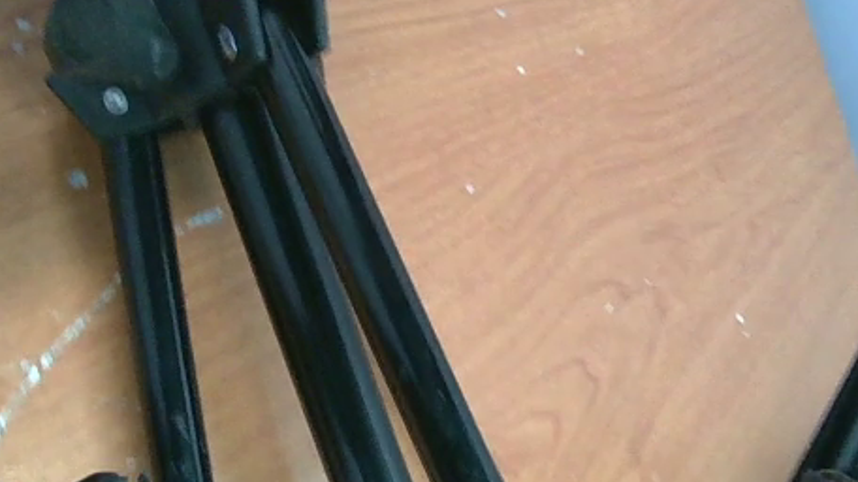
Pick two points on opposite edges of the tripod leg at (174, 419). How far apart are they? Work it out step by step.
Actual size ≈ 1.1 cm
Opposite edges: (149, 423), (201, 415)
Size in pixels = sqrt((201 - 149)^2 + (423 - 415)^2) = 53 px
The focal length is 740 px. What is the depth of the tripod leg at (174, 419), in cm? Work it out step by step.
Depth = focal length * actual size / size in pixels = 740 * 1.1 / 53 = 15.4 cm
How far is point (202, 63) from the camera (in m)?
0.150
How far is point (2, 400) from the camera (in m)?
0.159
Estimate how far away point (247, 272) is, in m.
0.201
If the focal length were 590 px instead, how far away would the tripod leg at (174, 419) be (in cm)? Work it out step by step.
Depth = focal length * actual size / size in pixels = 590 * 1.1 / 53 = 12.2 cm
